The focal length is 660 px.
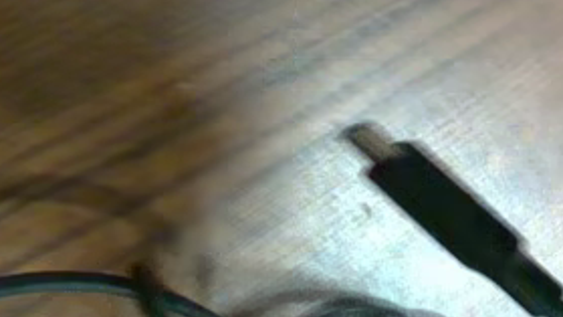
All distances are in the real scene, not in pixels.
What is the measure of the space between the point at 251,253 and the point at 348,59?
0.06 m

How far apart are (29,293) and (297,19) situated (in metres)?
0.09

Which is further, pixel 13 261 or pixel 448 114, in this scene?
pixel 448 114

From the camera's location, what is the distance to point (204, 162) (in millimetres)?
159

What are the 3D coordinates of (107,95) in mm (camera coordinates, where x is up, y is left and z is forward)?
(14, 39, 145)

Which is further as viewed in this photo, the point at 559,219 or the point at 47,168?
the point at 559,219

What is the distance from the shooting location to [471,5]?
20.5cm

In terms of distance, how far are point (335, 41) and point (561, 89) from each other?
9.2 cm

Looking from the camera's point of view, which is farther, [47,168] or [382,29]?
[382,29]

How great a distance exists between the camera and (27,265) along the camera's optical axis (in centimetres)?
13.6

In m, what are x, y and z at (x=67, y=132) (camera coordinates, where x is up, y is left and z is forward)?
(0.006, 0.047, 0.140)

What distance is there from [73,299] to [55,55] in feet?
0.18

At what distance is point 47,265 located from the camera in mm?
139

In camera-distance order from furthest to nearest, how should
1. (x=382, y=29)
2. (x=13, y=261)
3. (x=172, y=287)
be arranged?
(x=382, y=29), (x=172, y=287), (x=13, y=261)

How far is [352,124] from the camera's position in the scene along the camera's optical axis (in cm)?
18.4

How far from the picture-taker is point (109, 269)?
0.484 feet

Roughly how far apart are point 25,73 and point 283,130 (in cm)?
6.7

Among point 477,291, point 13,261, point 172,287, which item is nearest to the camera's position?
point 13,261

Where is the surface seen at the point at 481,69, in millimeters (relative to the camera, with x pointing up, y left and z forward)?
(25, -57, 210)

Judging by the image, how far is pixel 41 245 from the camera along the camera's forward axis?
0.14 metres

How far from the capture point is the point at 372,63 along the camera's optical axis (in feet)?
0.61

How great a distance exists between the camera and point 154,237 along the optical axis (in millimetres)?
153

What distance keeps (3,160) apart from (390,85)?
10.7 centimetres
